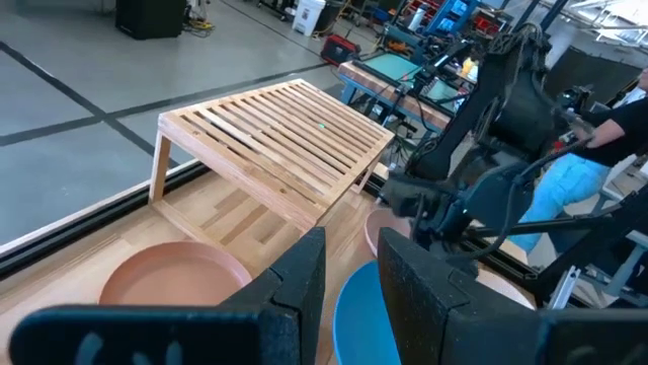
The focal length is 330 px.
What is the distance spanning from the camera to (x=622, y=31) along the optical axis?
349.5 cm

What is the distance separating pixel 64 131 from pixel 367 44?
378.4 centimetres

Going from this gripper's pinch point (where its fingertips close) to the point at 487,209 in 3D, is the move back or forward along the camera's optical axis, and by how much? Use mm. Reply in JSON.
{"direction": "forward", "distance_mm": 242}

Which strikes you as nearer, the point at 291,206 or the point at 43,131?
the point at 291,206

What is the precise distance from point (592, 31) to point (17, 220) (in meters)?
5.131

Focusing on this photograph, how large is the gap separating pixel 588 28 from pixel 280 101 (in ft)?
14.958

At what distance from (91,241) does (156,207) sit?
0.337ft

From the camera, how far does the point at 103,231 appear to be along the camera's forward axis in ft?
1.492

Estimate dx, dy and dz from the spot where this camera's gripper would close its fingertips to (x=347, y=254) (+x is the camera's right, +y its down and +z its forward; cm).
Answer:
(3.0, 11.1, 50.6)

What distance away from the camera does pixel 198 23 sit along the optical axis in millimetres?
3735

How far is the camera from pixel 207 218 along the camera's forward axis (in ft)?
1.796

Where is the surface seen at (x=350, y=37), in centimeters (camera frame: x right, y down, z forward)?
(35.1, -210.7, 464.4)

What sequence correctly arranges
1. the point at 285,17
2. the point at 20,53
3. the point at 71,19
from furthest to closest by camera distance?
1. the point at 285,17
2. the point at 71,19
3. the point at 20,53

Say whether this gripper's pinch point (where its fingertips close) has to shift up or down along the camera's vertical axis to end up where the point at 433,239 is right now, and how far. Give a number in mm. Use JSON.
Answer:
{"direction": "down", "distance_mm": 49}

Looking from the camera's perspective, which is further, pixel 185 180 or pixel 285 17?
pixel 285 17

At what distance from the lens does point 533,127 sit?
0.379 meters

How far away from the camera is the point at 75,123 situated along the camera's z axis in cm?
182.1

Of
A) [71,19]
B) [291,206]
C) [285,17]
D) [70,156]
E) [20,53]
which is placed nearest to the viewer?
[291,206]

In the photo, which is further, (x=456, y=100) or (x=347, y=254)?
(x=456, y=100)

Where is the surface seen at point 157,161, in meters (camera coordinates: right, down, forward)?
(-0.244, -0.034, 0.471)

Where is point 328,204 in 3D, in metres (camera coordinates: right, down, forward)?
(0.003, 0.024, 0.424)

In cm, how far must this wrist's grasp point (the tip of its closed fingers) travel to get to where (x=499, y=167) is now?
29.7

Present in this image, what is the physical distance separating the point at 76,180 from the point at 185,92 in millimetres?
1274

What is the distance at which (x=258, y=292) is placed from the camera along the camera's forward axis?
0.204 ft

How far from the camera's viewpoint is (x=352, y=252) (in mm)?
623

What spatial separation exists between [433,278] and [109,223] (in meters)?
0.519

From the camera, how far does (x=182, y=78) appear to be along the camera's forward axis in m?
2.737
